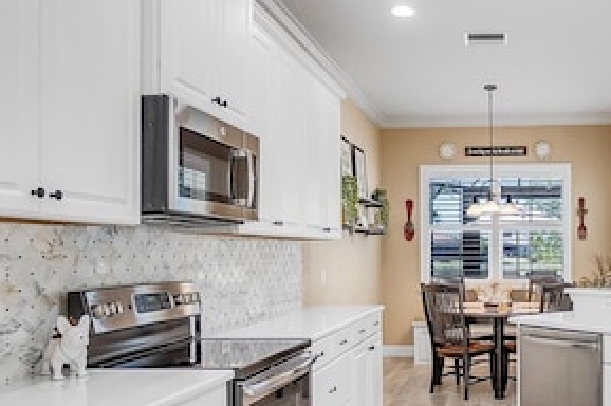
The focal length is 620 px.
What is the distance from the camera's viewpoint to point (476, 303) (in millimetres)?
6523

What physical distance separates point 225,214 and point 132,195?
450 mm

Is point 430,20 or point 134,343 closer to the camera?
point 134,343

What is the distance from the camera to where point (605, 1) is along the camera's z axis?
399cm

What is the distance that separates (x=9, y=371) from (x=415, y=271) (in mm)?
5981

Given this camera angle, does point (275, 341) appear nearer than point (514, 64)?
Yes

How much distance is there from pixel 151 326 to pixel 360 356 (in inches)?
69.5

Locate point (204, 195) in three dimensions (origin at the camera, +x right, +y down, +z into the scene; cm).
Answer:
(-36, -1, 253)

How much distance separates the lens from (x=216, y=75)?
9.06 feet

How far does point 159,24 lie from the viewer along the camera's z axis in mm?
2405

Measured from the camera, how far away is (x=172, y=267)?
309 cm

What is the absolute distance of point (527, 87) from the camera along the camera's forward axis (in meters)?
6.15

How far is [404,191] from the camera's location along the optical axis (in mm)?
7767

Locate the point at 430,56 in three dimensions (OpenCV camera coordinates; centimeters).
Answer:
(108, -122, 535)

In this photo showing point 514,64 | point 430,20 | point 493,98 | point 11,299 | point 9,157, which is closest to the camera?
point 9,157

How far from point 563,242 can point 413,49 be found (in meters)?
3.43

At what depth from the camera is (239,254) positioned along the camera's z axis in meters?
3.82

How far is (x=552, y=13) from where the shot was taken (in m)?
4.26

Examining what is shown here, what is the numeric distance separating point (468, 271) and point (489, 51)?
320cm

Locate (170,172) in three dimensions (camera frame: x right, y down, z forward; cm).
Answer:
(-43, -9, 231)

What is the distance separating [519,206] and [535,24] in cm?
333

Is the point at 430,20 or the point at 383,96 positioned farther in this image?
the point at 383,96

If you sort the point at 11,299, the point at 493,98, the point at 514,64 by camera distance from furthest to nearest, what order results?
the point at 493,98
the point at 514,64
the point at 11,299
